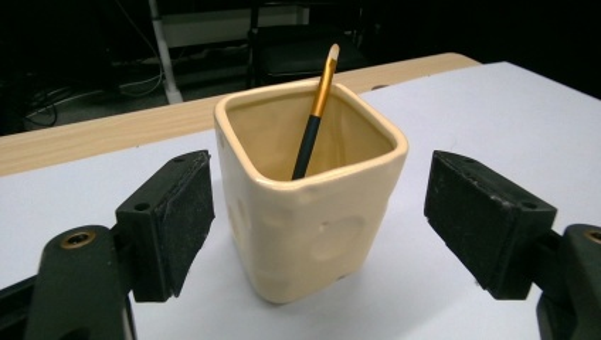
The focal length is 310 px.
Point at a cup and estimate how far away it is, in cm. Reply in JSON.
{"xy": [312, 213], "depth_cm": 13.5}
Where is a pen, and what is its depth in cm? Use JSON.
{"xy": [316, 119], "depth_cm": 19.0}
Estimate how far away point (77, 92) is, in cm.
163.0
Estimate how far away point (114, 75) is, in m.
1.556
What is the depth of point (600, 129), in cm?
38.3
